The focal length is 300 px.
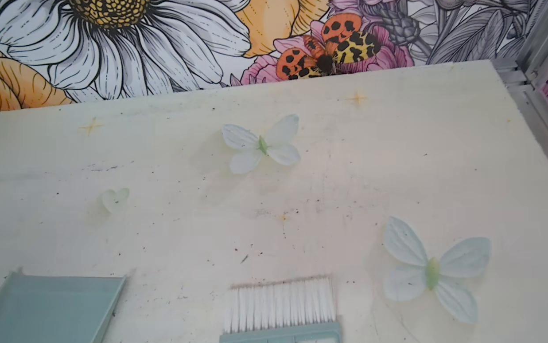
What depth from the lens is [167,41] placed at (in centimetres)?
43.7

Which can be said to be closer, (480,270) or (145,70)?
(480,270)

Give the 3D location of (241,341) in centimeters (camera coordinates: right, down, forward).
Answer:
(-2.9, 14.3, 25.9)

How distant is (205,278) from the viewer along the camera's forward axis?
302 mm

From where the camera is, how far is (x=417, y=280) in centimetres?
26.7

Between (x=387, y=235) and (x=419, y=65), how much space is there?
0.294 m

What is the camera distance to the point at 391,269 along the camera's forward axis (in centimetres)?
27.7

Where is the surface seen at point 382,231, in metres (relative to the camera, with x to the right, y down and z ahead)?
(0.114, 0.061, 0.300)

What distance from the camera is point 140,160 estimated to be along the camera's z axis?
40.7 centimetres

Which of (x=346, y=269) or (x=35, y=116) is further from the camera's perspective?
(x=35, y=116)

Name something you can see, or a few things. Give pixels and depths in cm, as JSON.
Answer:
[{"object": "brush", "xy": [281, 329], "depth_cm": 25.8}]

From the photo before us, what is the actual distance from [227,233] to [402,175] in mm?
209

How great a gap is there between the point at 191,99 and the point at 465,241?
1.301 feet

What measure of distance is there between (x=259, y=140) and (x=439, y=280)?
25.8 cm

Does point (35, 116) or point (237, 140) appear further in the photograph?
point (35, 116)

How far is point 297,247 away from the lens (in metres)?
0.306

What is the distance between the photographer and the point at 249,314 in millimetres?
274

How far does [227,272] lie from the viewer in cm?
30.2
